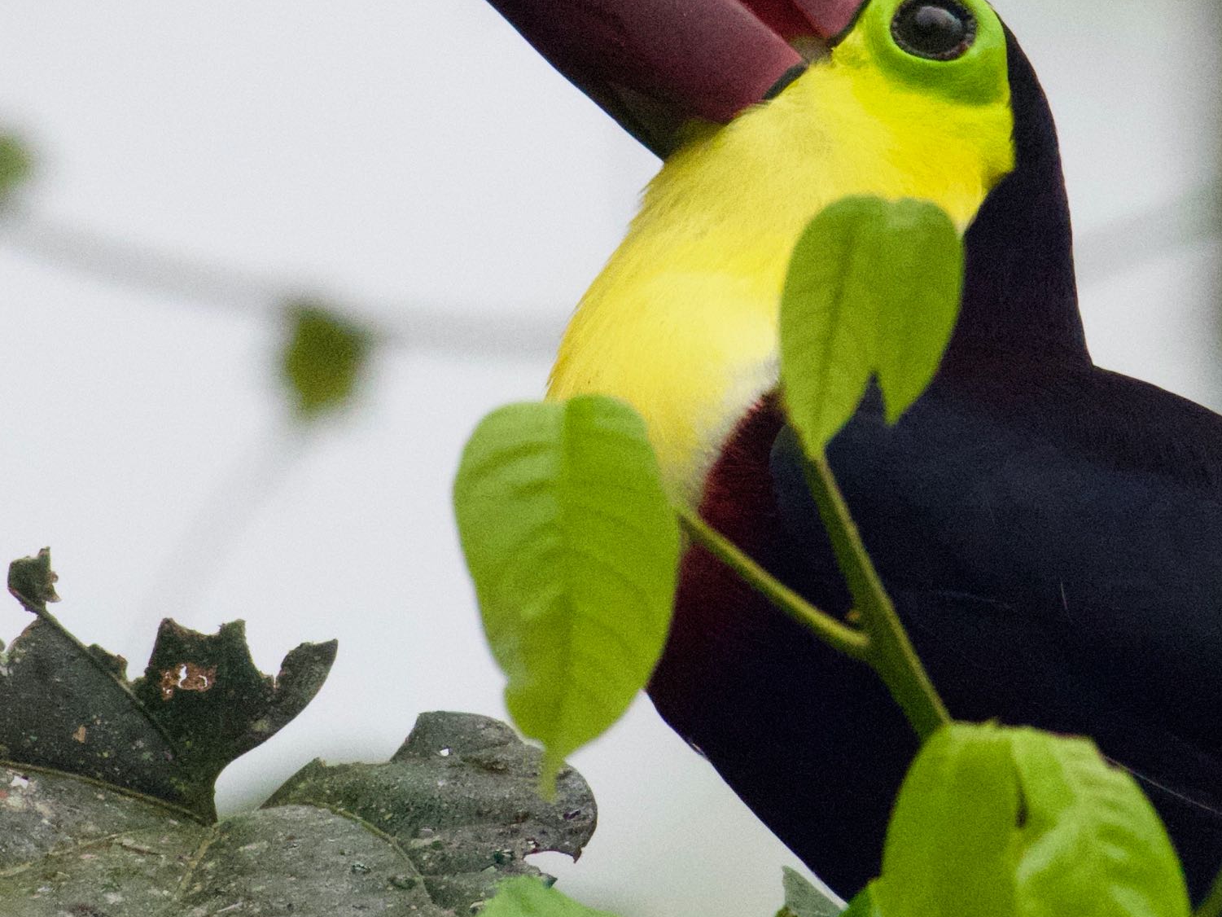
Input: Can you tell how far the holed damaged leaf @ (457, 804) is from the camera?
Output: 60.7 cm
